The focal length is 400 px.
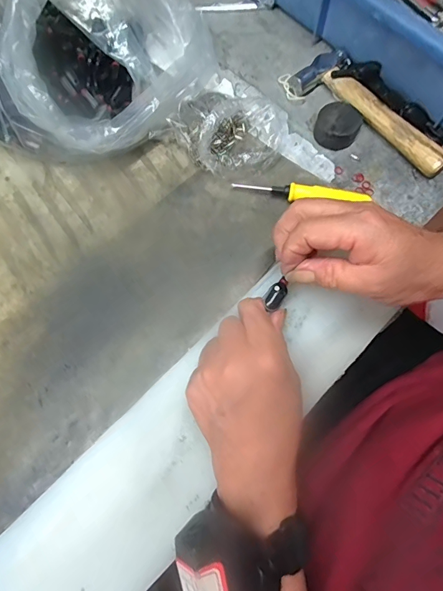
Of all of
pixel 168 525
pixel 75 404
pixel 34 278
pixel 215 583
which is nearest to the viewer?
pixel 215 583

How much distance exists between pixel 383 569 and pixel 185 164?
320 mm

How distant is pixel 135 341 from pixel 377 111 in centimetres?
29.5

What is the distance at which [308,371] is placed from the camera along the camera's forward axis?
1.007 feet

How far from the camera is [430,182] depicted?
1.190 ft

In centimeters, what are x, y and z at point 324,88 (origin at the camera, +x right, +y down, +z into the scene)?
(9.9, -20.1, 38.8)

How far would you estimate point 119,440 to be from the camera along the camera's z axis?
29.4cm

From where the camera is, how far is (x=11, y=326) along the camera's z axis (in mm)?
324

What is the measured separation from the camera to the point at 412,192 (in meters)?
0.361

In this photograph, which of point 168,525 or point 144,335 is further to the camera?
point 144,335

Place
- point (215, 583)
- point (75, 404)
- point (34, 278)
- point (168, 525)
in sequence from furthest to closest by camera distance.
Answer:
point (34, 278), point (75, 404), point (168, 525), point (215, 583)

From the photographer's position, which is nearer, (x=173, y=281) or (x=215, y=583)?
(x=215, y=583)

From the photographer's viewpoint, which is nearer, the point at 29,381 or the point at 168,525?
the point at 168,525

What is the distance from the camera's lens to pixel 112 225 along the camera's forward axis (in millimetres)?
351

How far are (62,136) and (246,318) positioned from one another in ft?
0.680

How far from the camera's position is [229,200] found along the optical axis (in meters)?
0.354

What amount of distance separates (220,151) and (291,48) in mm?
148

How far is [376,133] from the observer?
37.4cm

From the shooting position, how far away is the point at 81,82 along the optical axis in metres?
0.363

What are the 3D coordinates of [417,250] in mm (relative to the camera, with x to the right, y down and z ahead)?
(117, -27, 249)

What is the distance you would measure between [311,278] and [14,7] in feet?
0.974

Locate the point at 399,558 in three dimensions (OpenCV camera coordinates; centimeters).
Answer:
(9.1, 13.5, 21.8)

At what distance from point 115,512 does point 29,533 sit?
0.060 meters
